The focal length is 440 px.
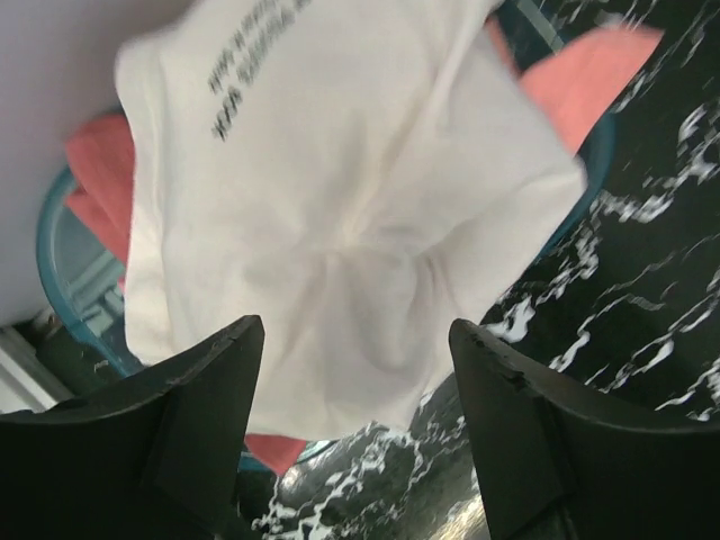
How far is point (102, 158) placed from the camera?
254 mm

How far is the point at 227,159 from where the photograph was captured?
0.179 meters

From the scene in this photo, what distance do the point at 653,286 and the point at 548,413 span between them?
1.193ft

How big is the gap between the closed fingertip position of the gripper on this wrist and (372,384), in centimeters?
4.8

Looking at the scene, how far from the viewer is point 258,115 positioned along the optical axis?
17.5 cm

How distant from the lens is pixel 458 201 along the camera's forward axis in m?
0.199

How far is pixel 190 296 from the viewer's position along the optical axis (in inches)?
7.63

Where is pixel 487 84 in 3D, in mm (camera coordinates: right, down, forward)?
(57, -85, 197)

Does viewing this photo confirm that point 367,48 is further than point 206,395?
Yes

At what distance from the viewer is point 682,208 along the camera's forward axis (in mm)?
366

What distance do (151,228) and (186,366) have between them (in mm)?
165

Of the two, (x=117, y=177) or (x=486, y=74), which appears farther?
(x=117, y=177)

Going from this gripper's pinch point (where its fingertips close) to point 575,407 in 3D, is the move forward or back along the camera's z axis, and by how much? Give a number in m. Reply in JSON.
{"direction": "back", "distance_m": 0.072}

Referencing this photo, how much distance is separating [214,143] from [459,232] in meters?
0.115

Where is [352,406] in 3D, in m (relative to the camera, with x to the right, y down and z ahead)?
(-0.004, 0.057, 0.188)

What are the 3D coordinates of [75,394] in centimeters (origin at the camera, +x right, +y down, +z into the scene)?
(-24.9, 10.5, 37.7)

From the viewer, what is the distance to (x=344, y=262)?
197 mm

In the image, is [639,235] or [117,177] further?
[639,235]

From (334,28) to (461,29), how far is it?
0.054 metres

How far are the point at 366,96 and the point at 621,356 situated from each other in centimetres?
32.8

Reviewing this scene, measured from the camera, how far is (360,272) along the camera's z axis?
7.68 inches

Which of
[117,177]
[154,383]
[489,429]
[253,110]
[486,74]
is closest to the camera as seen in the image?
[154,383]

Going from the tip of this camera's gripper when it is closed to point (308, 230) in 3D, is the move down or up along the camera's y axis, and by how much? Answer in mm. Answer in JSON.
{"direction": "up", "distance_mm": 38}

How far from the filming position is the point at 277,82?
6.80 inches

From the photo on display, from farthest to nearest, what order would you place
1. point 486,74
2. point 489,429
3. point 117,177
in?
point 117,177
point 486,74
point 489,429

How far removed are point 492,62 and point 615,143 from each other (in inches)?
8.80

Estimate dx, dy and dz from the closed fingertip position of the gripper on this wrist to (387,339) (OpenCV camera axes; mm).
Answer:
(13, 9, 41)
